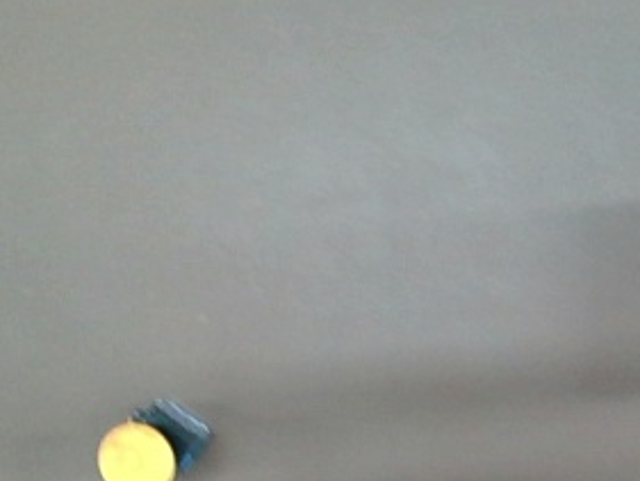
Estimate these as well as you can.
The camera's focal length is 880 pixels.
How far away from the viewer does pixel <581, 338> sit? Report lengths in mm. 499 mm
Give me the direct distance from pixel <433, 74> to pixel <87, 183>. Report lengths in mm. 210 mm
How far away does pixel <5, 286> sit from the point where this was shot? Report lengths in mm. 540 mm
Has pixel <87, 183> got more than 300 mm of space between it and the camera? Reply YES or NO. YES
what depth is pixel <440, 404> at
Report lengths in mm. 508 mm
